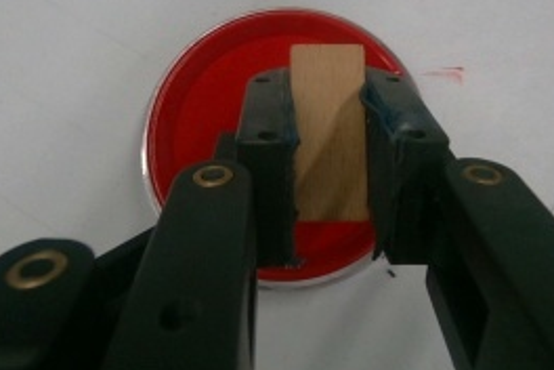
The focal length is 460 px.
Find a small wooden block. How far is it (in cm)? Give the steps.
Location: (326, 66)
Edges: (326, 44), (330, 219)
Size in pixels = √((330 - 326)² + (219 - 44)²) = 175 px
Actual size ≈ 4.0 cm
Distance from the camera = focal length × actual size / size in pixels = 460 × 4.0 / 175 = 10.5 cm
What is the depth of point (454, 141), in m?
0.138
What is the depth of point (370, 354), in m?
0.126
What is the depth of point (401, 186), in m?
0.084
